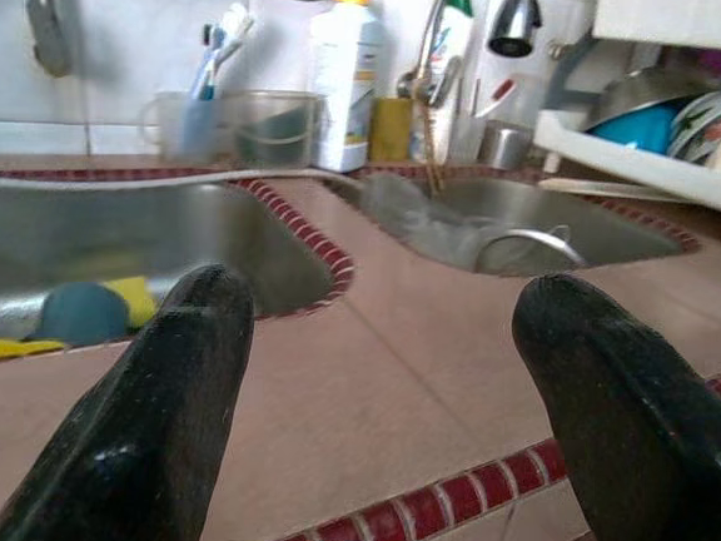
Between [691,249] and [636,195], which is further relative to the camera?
[636,195]

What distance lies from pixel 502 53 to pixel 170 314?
0.588 metres

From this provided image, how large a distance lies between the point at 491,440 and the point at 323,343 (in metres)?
0.110

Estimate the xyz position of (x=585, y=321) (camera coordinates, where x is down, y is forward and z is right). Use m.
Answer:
(0.008, 0.083, 0.037)

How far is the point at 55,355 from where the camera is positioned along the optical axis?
0.265 meters

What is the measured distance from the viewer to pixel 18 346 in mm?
403

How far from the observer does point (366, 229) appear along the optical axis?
490mm

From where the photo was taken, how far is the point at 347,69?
1.994 ft

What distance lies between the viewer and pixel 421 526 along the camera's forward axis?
0.210 meters

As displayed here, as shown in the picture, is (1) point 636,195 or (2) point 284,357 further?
(1) point 636,195

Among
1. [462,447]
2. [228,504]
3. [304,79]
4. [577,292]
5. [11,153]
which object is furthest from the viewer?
[304,79]

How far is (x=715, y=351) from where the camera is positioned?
1.210ft

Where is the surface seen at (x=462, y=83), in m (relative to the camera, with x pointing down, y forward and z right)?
(-0.306, 0.814, 0.166)

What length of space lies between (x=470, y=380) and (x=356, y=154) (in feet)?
1.452

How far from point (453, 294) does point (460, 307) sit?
1.9 cm

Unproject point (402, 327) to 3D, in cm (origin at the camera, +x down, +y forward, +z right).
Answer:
(3.7, 33.6, 2.8)

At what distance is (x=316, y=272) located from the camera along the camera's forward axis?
44.5 centimetres

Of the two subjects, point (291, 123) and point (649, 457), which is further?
point (291, 123)

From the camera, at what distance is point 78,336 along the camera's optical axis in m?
0.439

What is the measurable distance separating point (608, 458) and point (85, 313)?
0.483 meters

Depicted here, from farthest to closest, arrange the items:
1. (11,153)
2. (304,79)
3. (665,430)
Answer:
(304,79) → (11,153) → (665,430)

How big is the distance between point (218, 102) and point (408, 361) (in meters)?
0.421

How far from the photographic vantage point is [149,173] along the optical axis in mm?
569
